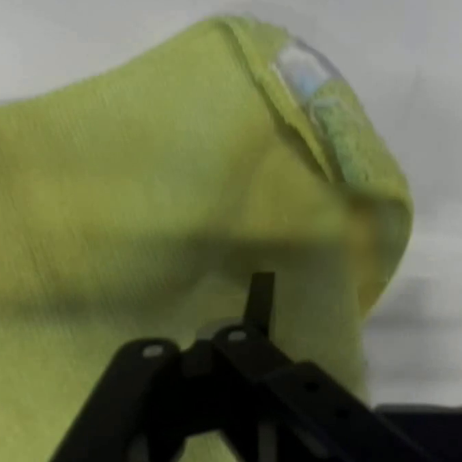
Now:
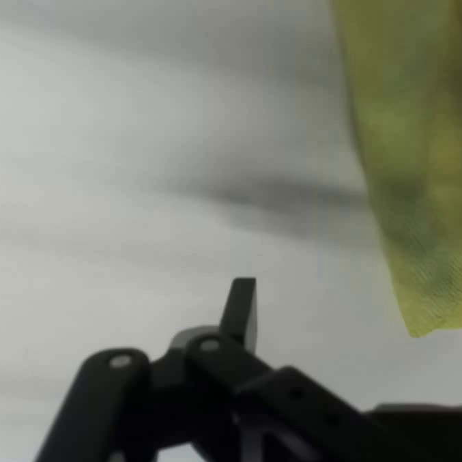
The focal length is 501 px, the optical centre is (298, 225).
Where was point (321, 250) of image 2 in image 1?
out of view
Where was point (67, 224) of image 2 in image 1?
out of view
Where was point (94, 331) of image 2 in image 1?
out of view
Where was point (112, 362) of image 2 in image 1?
on the gripper
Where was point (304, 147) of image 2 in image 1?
out of view
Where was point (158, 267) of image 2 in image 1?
out of view
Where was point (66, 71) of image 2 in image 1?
out of view
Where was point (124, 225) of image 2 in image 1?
out of view
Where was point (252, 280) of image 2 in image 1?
on the gripper
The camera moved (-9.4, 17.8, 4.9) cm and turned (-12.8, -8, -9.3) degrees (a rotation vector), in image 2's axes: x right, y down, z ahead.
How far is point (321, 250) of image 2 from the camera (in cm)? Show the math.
Match in image 1: out of view, so can't triangulate
Estimated depth ≈ 20.3 cm
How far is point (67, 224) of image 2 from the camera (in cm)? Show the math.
Match in image 1: out of view, so can't triangulate
Estimated depth ≈ 19.0 cm
